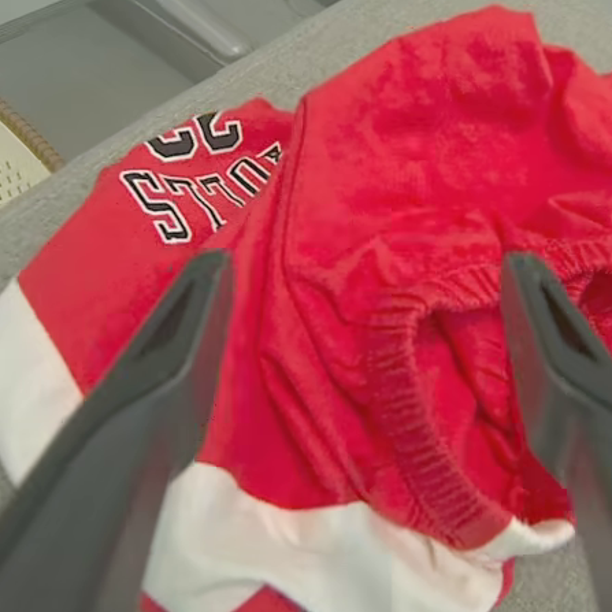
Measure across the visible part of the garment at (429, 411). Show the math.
Physical size ≈ 14.3 cm
Edge pixels: (313, 92), (498, 599)
Apparent size = √((498 − 313)² + (599 − 92)²) = 540 px
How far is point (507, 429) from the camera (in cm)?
18.1
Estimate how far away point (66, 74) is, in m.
0.649
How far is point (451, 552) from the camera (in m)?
0.159
